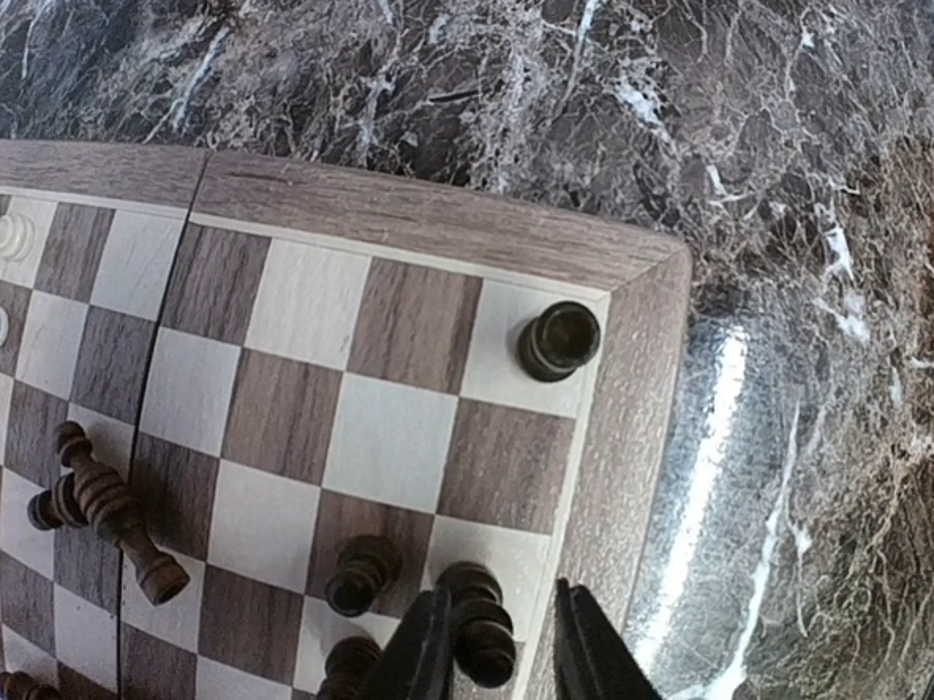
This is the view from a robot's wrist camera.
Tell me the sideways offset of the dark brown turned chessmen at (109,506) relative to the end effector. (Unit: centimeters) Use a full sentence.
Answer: The sideways correction needed to align the end effector with the dark brown turned chessmen at (109,506) is 10.2 centimeters to the left.
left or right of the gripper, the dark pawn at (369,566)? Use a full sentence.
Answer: With respect to the fingers, the dark pawn at (369,566) is located on the left.
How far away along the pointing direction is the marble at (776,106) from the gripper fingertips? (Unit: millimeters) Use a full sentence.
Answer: To be level with the marble at (776,106), the gripper must still advance 133 millimeters.
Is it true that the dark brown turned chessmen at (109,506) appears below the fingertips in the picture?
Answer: No.
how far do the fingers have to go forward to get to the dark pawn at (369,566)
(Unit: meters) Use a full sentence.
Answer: In the pointing direction, the distance still to close between the jaws and the dark pawn at (369,566) is 0.018 meters.
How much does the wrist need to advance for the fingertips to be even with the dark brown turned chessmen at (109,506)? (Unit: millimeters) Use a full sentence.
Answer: In the pointing direction, the distance still to close between the jaws and the dark brown turned chessmen at (109,506) is 20 millimeters.
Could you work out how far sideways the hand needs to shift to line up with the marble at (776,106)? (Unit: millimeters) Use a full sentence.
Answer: The left/right gap between the gripper fingers and the marble at (776,106) measures 106 millimeters to the right.
